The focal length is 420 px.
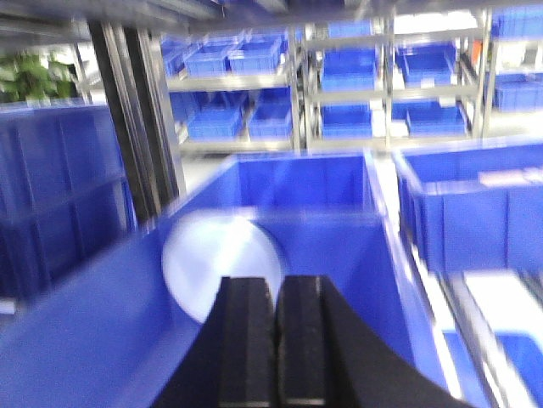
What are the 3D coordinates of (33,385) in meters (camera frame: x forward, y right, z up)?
(0.379, -0.213, -0.176)

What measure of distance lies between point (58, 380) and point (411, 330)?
33.3 centimetres

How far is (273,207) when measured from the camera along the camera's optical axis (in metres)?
1.050

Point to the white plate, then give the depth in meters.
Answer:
(222, 261), 0.595 meters

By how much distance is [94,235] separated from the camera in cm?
87.4

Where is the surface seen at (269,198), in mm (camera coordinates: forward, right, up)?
(1047, -4, -22)

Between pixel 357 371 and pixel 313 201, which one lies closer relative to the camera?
pixel 357 371

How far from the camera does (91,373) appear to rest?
17.82 inches

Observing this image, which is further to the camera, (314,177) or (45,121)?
(314,177)

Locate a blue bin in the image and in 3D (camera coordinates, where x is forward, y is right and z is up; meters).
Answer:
(330, 246), at (0.593, 0.084, -0.081)

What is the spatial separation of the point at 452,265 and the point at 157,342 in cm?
50.7

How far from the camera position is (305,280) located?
10.9cm

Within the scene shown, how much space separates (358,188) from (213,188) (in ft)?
1.185

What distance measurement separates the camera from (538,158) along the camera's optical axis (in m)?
0.940

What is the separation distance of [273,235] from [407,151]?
51.1cm

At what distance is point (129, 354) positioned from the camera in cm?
52.2

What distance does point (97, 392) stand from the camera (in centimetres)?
46.0

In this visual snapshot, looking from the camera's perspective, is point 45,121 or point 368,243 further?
point 45,121

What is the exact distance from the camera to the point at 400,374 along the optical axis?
0.238ft
